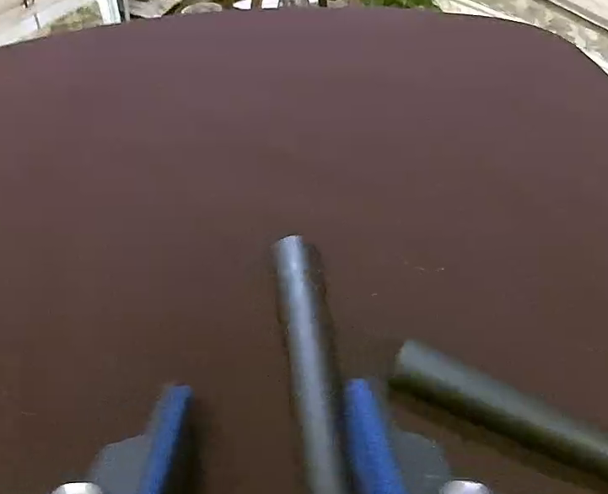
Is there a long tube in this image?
yes

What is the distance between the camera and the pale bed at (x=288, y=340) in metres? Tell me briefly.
I can't see the pale bed here.

